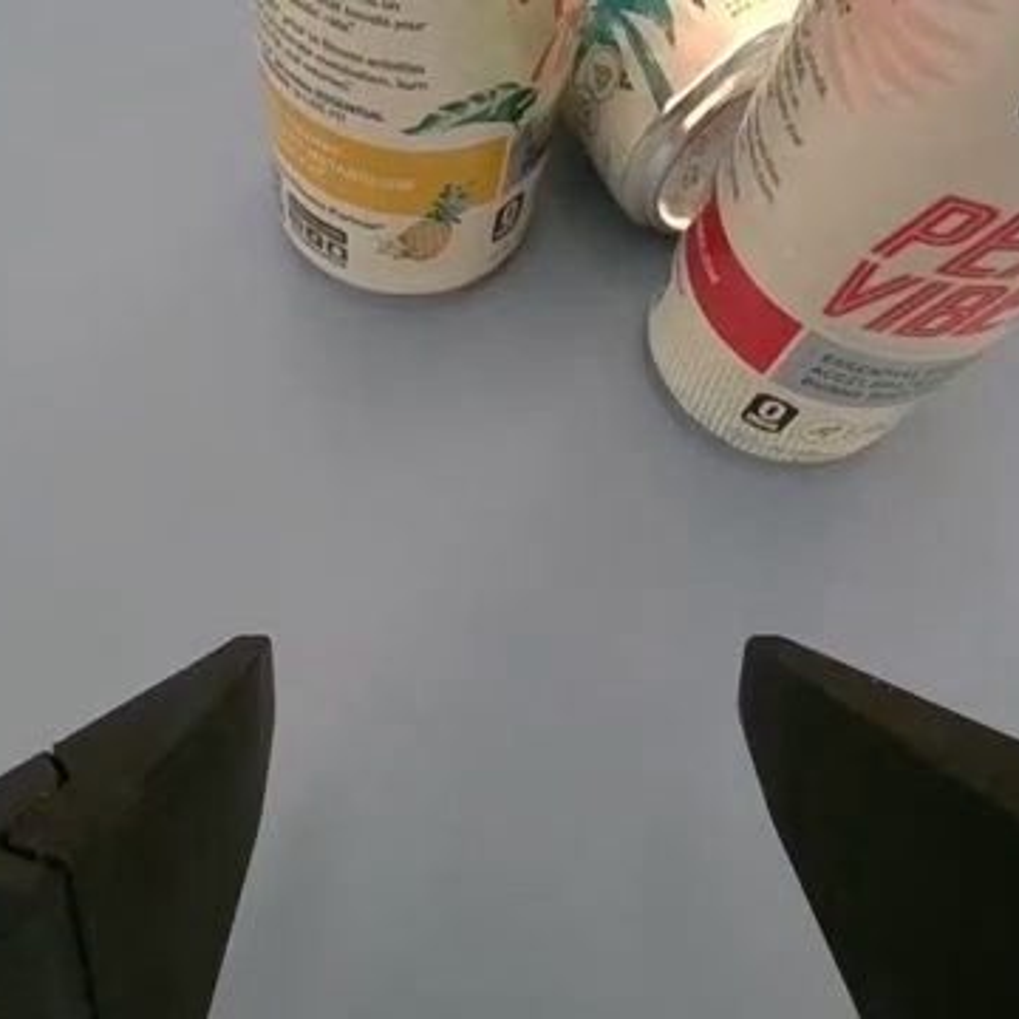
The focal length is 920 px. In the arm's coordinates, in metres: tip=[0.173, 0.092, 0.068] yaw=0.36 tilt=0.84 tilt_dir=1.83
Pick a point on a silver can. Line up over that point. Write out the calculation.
Silver can: at (672, 60)
Going straight down, the gripper lands at: (442, 790)
Gap right in the image ≈ 0.035 m
Gap up in the image ≈ 0.119 m
Image right, in the arm's axes = (cos(yaw), sin(yaw)) = (cos(0.36), sin(0.36)) = (0.936, 0.352)
Image up, in the arm's axes = (-sin(yaw), cos(yaw)) = (-0.352, 0.936)
Move = gap right × image right + gap up × image up = 0.035 × (0.936, 0.352) + 0.119 × (-0.352, 0.936) = (-0.009, 0.124) m
Target = tip + move = (0.173, 0.092) + (-0.009, 0.124) = (0.164, 0.216) m
Length of the move = √((-0.009)² + 0.124²) = 0.124 m
Lined up before moving (within 0.02 m)? 0.124 ≥ 0.02, so no
